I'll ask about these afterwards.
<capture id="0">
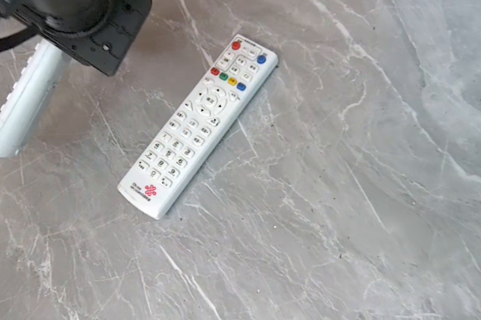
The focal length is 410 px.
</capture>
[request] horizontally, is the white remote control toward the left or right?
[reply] left
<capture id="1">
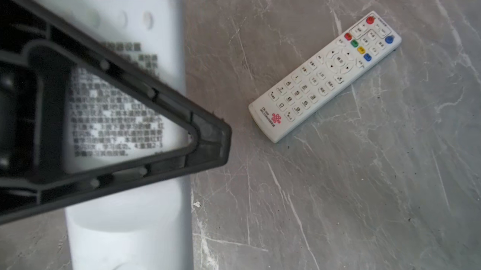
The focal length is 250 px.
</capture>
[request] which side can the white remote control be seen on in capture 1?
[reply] right
